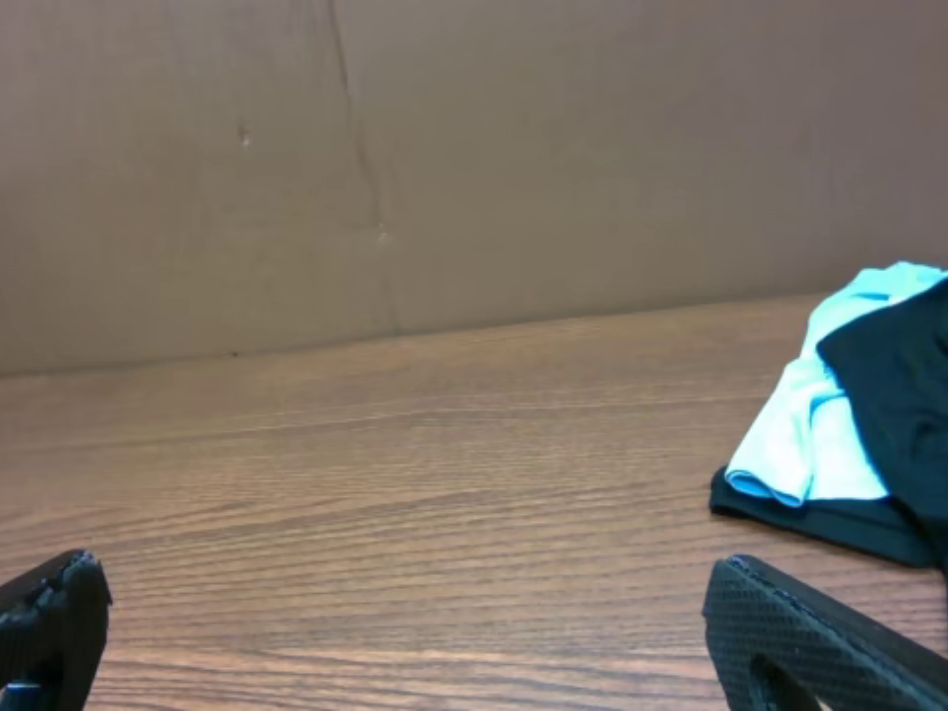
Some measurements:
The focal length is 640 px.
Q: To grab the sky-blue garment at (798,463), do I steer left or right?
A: right
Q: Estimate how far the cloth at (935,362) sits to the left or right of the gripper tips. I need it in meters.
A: right: 0.318 m
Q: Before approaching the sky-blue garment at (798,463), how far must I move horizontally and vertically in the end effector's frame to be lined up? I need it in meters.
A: right: 0.209 m / down: 0.124 m
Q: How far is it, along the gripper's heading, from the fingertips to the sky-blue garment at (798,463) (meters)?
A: ~0.215 m
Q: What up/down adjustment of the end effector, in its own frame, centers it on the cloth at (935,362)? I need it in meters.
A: down: 0.093 m
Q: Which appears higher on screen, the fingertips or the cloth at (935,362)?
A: the cloth at (935,362)
